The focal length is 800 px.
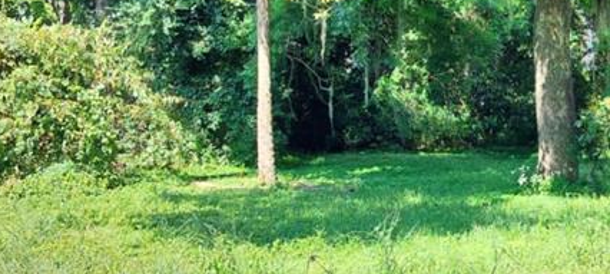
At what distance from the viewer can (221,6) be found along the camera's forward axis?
46.6ft

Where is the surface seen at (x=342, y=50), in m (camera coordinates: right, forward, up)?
(0.77, 15.61, 1.70)

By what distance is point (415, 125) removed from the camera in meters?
15.8

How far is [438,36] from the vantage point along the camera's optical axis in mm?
14302

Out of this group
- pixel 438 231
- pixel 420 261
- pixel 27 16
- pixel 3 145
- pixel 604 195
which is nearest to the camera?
pixel 420 261

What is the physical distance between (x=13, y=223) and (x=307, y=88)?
365 inches

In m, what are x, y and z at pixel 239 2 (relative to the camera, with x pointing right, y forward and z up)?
(-1.11, 14.00, 2.36)

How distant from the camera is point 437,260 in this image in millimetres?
5172

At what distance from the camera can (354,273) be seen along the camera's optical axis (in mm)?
4901

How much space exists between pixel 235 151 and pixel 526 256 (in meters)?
9.25

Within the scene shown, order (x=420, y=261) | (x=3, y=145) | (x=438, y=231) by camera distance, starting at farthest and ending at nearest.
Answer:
1. (x=3, y=145)
2. (x=438, y=231)
3. (x=420, y=261)

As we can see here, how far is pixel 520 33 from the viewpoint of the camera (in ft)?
50.9

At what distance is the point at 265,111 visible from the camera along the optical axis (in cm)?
1102

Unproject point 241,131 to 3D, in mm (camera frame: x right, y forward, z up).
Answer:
(-1059, 13971, 114)

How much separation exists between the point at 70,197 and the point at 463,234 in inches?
181

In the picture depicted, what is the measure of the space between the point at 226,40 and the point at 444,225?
8.05 m

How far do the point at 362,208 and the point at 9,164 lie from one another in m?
4.77

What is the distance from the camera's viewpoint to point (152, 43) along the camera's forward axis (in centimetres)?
1400

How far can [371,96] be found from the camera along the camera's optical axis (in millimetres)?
15784

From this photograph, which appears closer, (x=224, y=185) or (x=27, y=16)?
(x=224, y=185)

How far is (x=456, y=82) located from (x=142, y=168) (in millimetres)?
7041

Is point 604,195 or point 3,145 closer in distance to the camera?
point 604,195

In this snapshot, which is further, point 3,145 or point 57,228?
point 3,145
